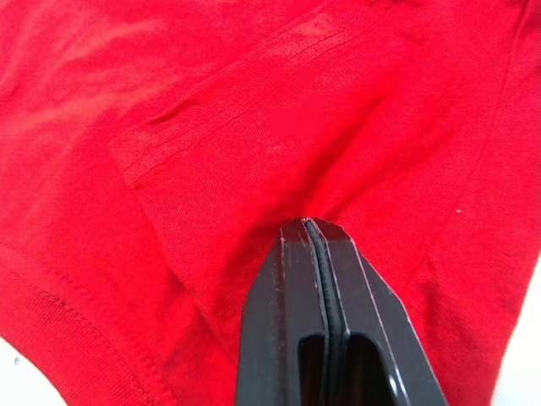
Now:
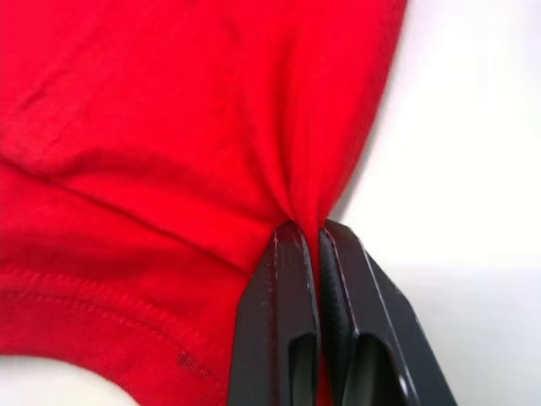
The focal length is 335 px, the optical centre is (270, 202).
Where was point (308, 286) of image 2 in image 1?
on the gripper
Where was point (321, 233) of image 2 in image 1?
on the gripper
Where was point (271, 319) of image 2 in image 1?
on the gripper
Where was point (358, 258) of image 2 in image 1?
on the gripper
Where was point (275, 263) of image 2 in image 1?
on the gripper
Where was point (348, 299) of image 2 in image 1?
on the gripper
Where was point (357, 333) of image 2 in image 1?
on the gripper
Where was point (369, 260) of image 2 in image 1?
on the gripper
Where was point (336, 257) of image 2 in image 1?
on the gripper
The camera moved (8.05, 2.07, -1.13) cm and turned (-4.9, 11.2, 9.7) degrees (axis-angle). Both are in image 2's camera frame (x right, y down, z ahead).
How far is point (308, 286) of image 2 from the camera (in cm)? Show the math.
Match in image 1: it moves with the camera, so can't triangulate
Depth by eye ≈ 6.5 cm
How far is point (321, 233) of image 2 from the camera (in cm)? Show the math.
Match in image 1: it moves with the camera, so can't triangulate
Depth by eye ≈ 7.8 cm
